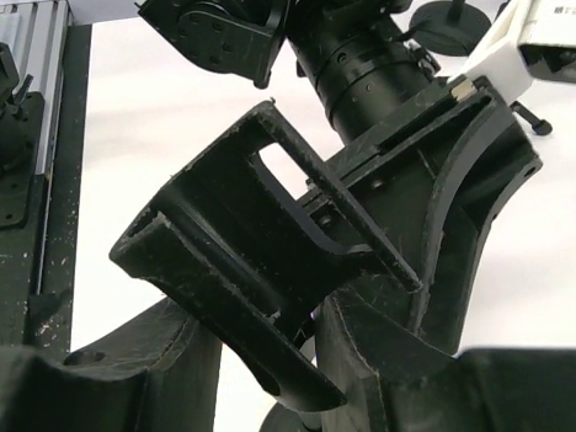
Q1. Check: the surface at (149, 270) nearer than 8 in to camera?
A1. yes

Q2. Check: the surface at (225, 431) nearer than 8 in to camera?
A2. no

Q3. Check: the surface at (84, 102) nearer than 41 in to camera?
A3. yes

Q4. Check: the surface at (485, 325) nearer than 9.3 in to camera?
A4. no

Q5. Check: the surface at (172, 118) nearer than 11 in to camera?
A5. no

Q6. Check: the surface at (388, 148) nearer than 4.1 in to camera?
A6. no

